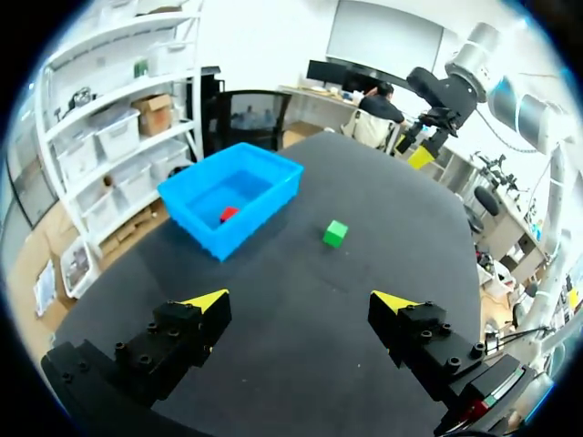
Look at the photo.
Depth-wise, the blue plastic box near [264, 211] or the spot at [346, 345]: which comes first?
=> the spot at [346, 345]
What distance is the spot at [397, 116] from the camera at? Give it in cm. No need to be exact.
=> 165 centimetres
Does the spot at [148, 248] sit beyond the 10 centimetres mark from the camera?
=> yes
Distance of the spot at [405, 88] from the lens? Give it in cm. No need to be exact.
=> 217 centimetres
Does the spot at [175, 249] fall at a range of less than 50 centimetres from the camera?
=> yes
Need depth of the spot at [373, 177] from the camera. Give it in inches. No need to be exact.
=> 22 inches
